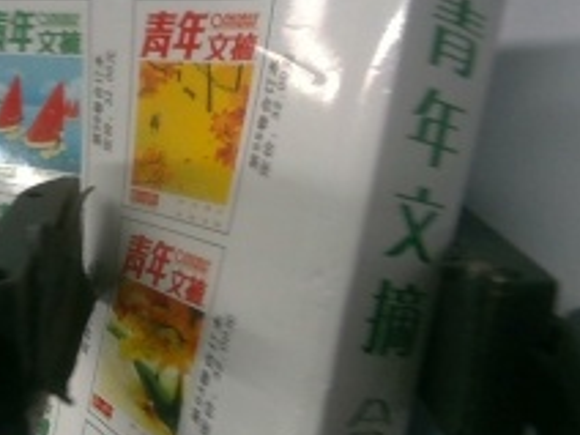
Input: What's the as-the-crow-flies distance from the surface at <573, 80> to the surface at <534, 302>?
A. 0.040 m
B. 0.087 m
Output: A
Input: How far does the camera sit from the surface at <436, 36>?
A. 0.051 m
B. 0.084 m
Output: B
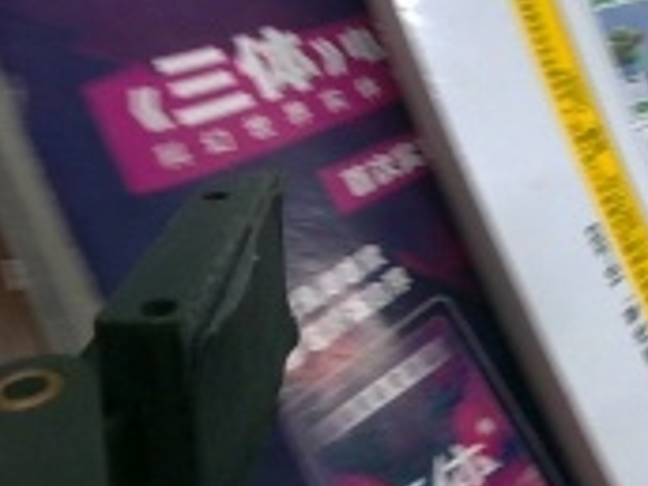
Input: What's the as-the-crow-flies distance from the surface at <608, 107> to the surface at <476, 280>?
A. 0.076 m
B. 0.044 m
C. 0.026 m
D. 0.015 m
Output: B
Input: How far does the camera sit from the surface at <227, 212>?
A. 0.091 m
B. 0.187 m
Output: A
